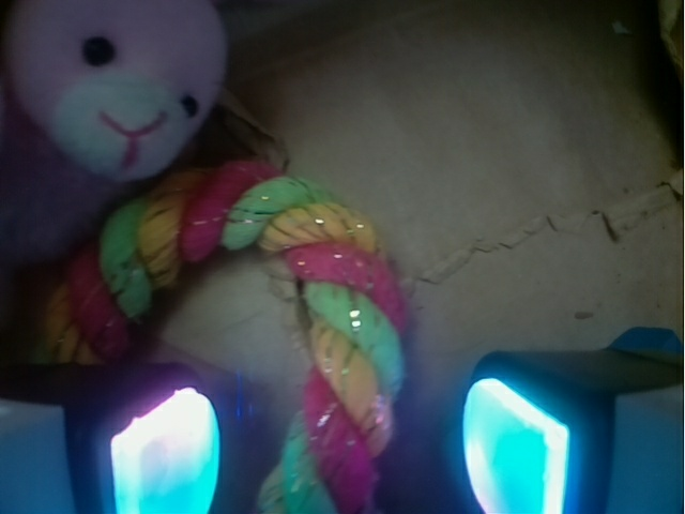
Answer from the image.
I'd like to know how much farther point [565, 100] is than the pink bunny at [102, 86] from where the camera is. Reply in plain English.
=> Measured from the camera, point [565, 100] sits behind the pink bunny at [102, 86] by 3.3 cm.
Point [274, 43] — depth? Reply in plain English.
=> Relative to the camera, point [274, 43] sits at a depth of 9.1 cm.
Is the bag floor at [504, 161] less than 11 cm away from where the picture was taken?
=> Yes
